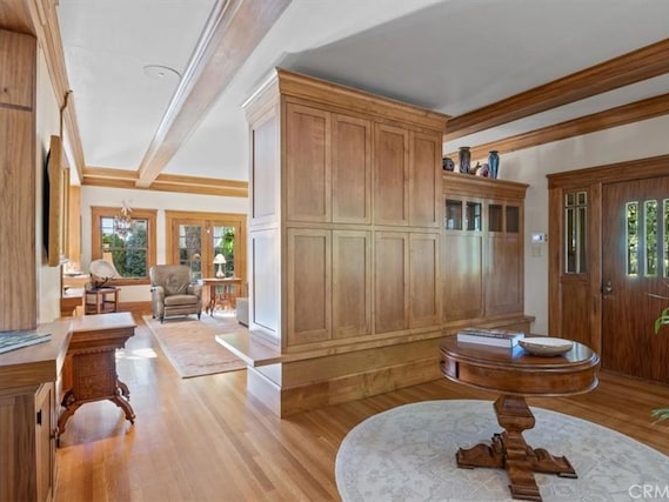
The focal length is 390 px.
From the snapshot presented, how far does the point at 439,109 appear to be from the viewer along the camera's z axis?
4040mm

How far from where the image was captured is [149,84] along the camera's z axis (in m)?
3.48

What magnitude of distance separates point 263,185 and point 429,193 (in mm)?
1616

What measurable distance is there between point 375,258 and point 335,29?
1806 millimetres

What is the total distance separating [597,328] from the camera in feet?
13.5

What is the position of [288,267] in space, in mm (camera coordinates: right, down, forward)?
(-354, 128, 3031)

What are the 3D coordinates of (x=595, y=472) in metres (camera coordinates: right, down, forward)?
(1.51, 1.28, 2.19)

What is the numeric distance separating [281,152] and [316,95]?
574mm

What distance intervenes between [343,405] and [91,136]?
15.7ft

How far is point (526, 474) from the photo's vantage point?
6.72ft

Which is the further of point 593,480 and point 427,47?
point 427,47

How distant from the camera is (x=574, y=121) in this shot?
4.24 metres

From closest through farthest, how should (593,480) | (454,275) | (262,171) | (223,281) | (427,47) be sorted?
(593,480), (427,47), (262,171), (454,275), (223,281)

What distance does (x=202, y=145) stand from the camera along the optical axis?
555 cm

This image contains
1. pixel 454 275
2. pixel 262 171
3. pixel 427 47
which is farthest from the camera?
pixel 454 275

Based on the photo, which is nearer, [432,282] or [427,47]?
[427,47]

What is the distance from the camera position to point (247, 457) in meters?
2.43

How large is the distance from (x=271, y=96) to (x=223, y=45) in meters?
0.65

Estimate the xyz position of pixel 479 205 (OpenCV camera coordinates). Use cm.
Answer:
(168, -53, 444)

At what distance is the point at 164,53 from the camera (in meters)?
2.94

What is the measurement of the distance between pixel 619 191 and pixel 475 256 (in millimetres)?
1598

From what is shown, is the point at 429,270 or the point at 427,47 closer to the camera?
the point at 427,47

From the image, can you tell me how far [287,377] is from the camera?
3.05m
